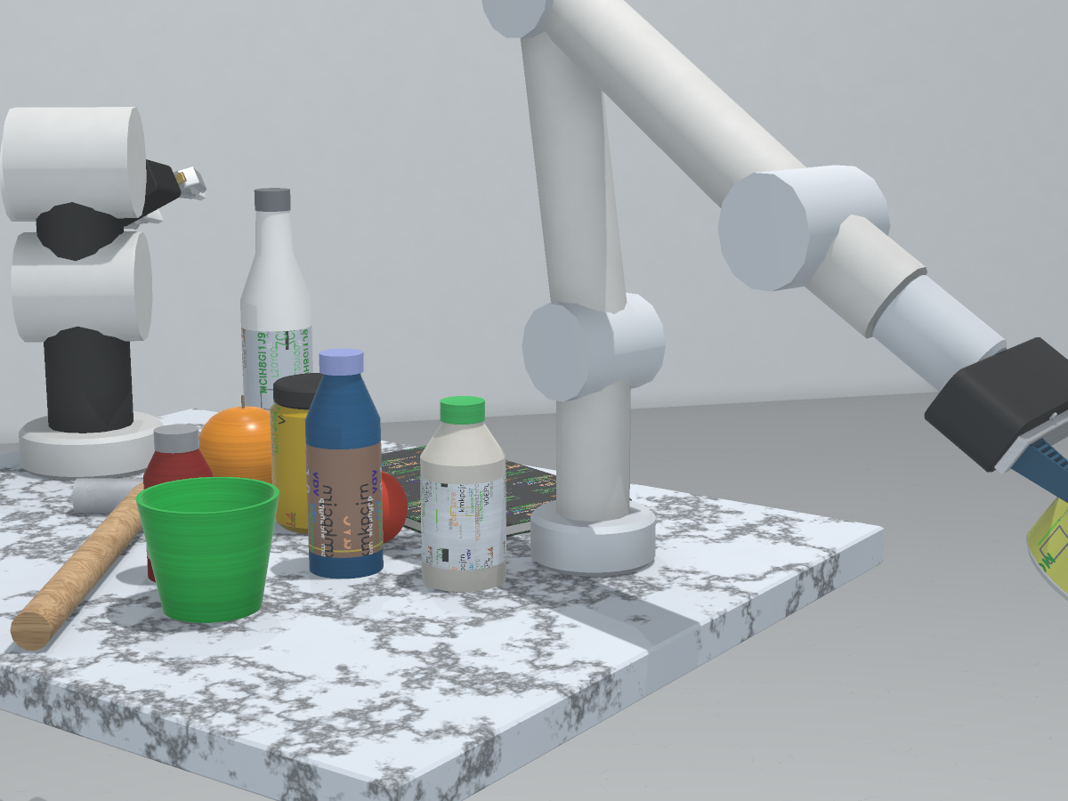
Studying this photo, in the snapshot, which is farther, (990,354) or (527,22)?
(527,22)

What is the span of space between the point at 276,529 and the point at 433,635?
0.270 m

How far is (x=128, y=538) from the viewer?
1306mm

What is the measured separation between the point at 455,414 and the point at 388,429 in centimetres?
369.3

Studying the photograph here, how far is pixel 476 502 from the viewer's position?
3.993 feet

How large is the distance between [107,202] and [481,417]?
444mm

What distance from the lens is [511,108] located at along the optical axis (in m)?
4.882

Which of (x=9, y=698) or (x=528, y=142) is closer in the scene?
(x=9, y=698)

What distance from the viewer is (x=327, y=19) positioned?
472.1 cm

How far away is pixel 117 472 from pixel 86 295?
148 millimetres

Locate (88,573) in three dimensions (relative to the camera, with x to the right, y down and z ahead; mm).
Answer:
(-291, 113, 1205)

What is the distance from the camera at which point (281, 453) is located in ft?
4.442

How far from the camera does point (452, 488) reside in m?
1.214

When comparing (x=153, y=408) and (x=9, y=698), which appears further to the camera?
(x=153, y=408)

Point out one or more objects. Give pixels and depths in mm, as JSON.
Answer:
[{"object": "hammer", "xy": [84, 560], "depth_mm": 1218}]

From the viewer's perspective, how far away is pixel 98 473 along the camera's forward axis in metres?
1.517

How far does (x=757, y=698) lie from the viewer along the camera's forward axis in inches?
117.82

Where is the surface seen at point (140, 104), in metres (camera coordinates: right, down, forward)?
(-0.995, -0.748, 4.654)
